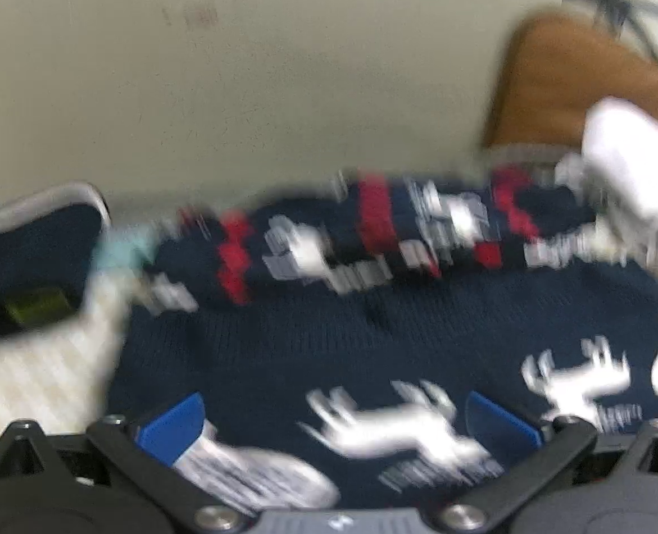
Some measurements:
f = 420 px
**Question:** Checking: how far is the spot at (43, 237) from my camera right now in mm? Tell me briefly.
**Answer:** Approximately 314 millimetres.

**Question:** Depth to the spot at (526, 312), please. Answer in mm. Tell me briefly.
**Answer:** Depth: 245 millimetres.

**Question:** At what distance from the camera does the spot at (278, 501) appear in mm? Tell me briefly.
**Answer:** Looks like 149 millimetres.

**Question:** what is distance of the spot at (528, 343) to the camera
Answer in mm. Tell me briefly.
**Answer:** It's roughly 223 millimetres from the lens.

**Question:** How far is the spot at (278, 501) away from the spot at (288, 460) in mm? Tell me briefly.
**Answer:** 22 millimetres

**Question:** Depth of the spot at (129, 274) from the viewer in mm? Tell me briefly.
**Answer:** Estimated at 329 millimetres.

